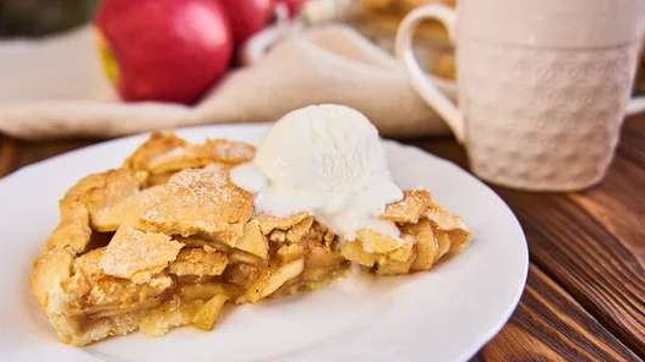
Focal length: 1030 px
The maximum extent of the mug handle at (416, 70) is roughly 5.5 cm.
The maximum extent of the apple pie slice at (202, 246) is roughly 13.6 cm.
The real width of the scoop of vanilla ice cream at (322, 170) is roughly 4.9 cm.
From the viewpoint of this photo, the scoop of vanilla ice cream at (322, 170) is 33.1 cm away.
